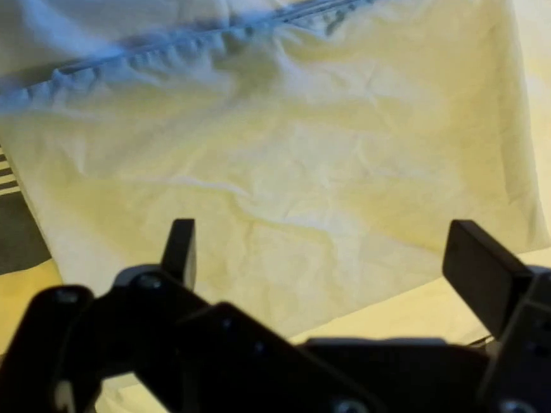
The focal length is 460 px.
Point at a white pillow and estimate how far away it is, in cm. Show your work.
Location: (316, 128)
Endpoints: (45, 238), (525, 107)
Size in pixels = sqrt((525 - 45)^2 + (238 - 107)^2) = 498 px
Real size: about 35.4 cm
Depth = focal length * real size / size in pixels = 460 * 35.4 / 498 = 32.7 cm
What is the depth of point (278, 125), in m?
0.31
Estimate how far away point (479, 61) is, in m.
0.34
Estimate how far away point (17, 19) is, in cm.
27.2
